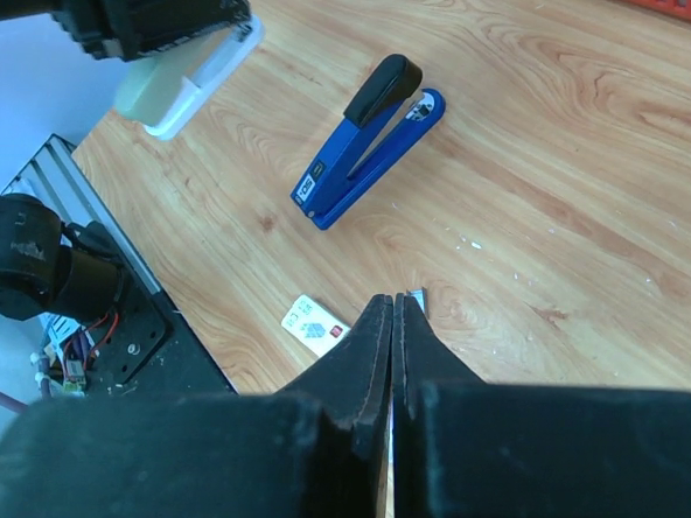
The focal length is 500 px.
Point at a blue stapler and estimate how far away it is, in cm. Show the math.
Location: (395, 110)
Edges: (298, 203), (421, 80)
Apparent size = √((421 - 298)² + (203 - 80)²) = 174 px
Real size ≈ 13.7 cm
Depth = focal length × real size / apparent size = 500 × 13.7 / 174 = 39.4 cm
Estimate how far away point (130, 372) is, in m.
0.451
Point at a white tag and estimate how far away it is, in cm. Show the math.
Location: (308, 322)
Edges: (302, 342), (326, 310)
Apparent size = √((326 - 302)² + (342 - 310)²) = 40 px
Real size ≈ 2.9 cm
Depth = focal length × real size / apparent size = 500 × 2.9 / 40 = 36.2 cm
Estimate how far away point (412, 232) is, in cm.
39.3
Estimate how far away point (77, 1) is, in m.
0.236
